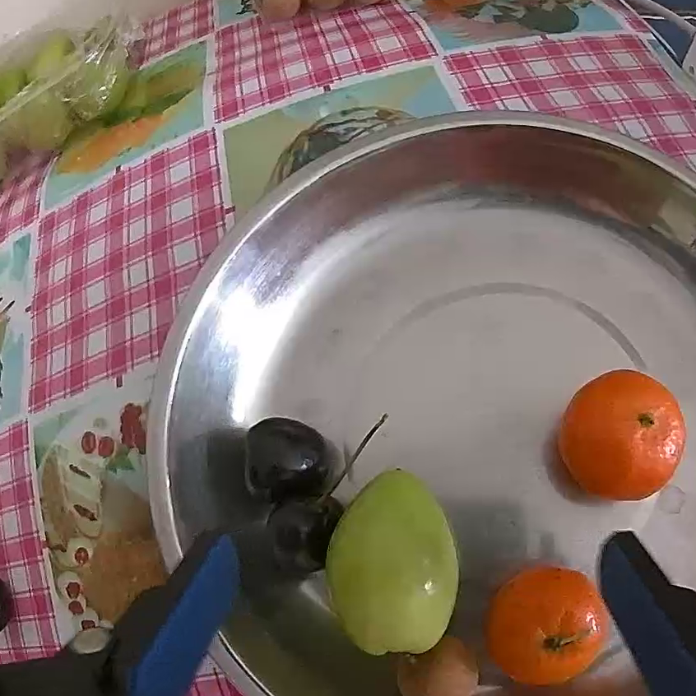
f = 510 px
The span of the green mango at pixel (391,560) from edge to edge is 3.7 centimetres.
The distance between the lens and the green mango at pixel (391,560) is 13.0 centimetres.
Measured from the camera, the metal bowl at pixel (446,274) is 18.6 centimetres away.
The 3D distance between the green mango at pixel (391,560) and the small brown fruit at pixel (437,679) comes to 4.0 centimetres.
